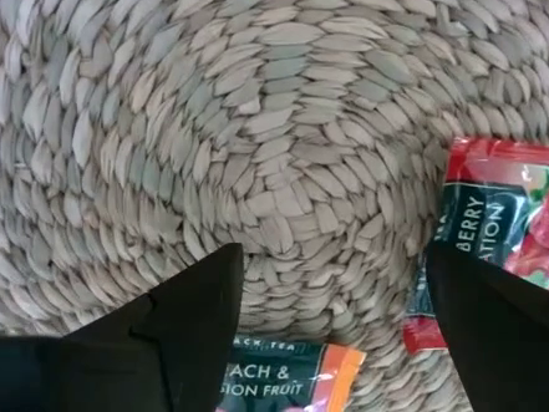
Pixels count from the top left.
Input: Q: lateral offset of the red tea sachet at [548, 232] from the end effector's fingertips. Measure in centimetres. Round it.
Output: Estimate: 6 cm right.
